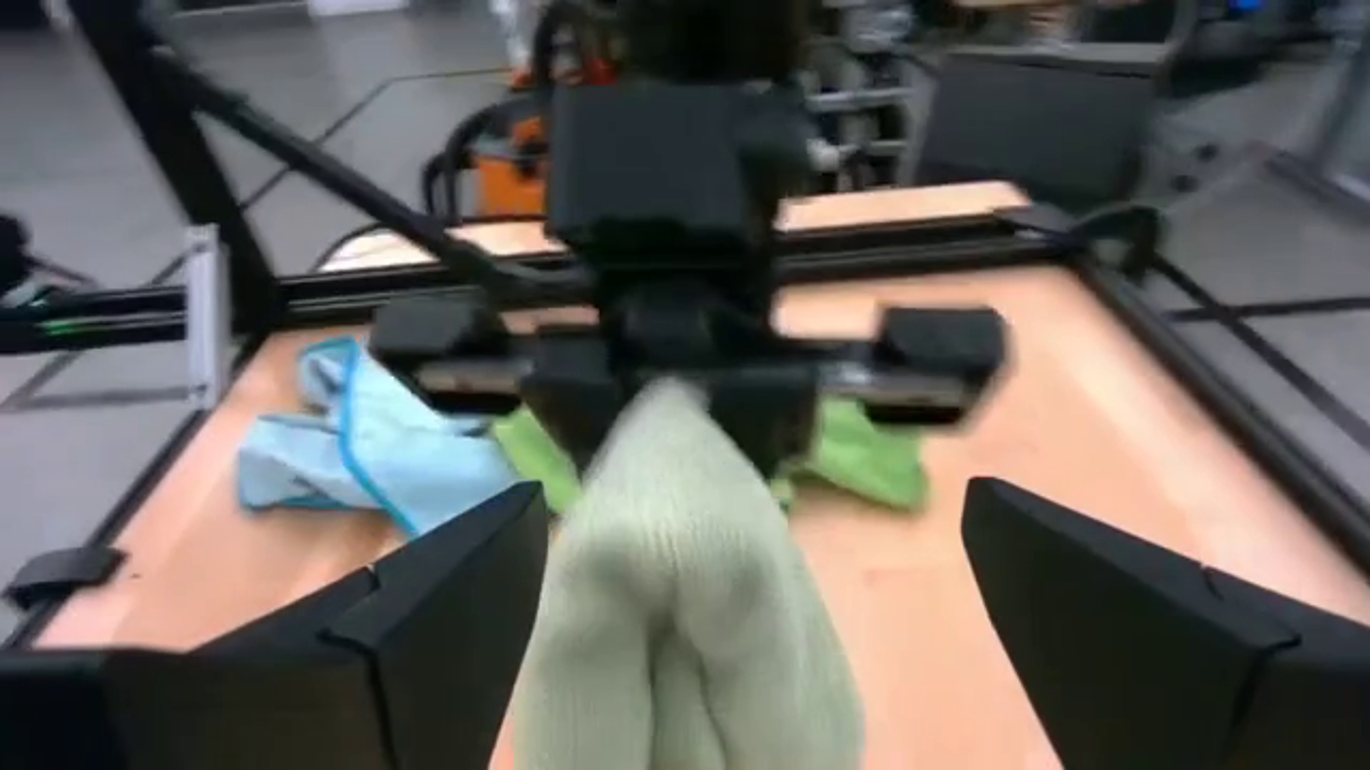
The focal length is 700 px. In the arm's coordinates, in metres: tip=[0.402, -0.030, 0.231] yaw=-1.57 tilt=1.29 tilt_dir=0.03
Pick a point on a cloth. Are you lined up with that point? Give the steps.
Cloth: pixel (688, 674)
Spot straight below the gripper: (761, 657)
Offset right in the image ≈ -0.015 m
Offset up in the image ≈ 0.002 m
Image right, in the arm's axes = (cos(yaw), sin(yaw)) = (cos(-1.57), sin(-1.57)) = (0.001, -1.000)
Image up, in the arm's axes = (-sin(yaw), cos(yaw)) = (1.000, 0.001)
Move = offset right · image right + offset up · image up = -0.015 · (0.001, -1.000) + 0.002 · (1.000, 0.001) = (0.002, 0.015) m
Goal = tip + move = (0.402, -0.030) + (0.002, 0.015) = (0.404, -0.015) m
Length of the move = √(0.002² + 0.015²) = 0.015 m
Lined up (within 0.02 m)? 0.015 < 0.02, so yes
